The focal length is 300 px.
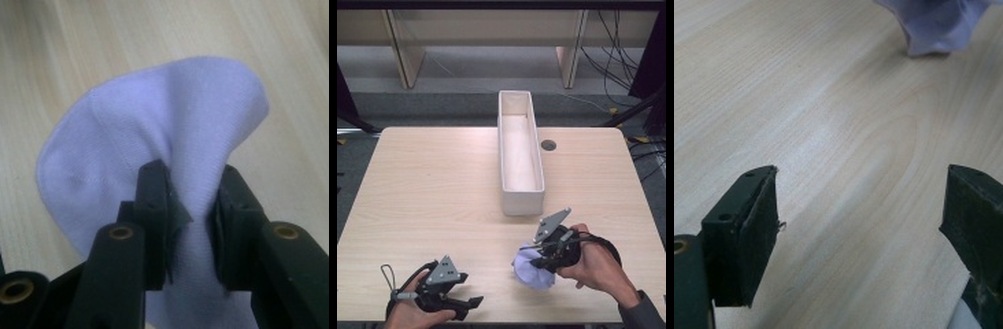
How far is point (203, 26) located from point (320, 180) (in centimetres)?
12.4

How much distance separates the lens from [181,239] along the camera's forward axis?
0.083 m

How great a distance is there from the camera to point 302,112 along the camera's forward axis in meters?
0.187

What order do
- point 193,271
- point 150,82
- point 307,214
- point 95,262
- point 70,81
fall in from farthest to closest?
point 70,81, point 307,214, point 150,82, point 193,271, point 95,262

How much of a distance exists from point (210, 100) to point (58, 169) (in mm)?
62

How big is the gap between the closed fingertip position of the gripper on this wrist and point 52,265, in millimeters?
104

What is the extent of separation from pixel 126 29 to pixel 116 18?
12 mm

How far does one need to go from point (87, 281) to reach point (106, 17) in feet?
0.645

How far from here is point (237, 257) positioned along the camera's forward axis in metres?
0.077

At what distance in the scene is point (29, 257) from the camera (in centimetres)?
17.0

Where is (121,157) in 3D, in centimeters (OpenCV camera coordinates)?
(-1.6, -0.3, 11.0)

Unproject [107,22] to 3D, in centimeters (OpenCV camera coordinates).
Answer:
(-3.9, -9.8, 20.3)

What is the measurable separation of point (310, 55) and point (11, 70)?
0.650ft

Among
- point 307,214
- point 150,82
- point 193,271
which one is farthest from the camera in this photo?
point 307,214

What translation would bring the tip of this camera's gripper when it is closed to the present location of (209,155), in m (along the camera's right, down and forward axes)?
(0.007, -0.009, -0.025)

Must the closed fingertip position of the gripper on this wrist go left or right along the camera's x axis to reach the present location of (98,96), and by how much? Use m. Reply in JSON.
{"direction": "left", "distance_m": 0.030}

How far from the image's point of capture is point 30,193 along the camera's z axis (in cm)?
17.8

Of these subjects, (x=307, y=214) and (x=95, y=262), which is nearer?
(x=95, y=262)

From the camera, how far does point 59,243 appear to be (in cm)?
17.2

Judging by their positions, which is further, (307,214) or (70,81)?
(70,81)

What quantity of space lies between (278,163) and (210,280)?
0.117 meters

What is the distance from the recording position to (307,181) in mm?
178

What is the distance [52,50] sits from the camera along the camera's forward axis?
20.0 centimetres

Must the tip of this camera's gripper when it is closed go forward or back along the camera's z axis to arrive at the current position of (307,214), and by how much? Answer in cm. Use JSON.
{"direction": "forward", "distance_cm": 6.1}

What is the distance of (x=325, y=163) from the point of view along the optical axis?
18.0 cm

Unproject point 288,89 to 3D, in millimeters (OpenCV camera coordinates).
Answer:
(79, -47, 190)

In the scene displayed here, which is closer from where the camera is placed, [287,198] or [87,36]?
[287,198]
